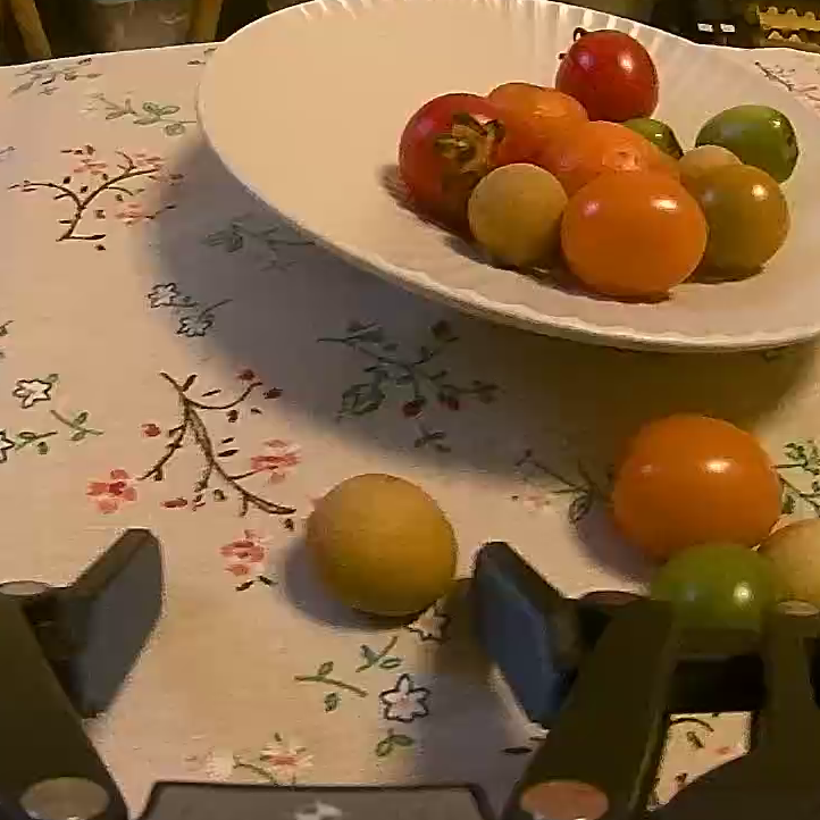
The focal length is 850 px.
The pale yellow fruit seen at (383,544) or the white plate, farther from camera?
the white plate
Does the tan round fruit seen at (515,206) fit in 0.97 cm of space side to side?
no
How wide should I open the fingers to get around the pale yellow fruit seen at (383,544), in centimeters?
2.5 cm
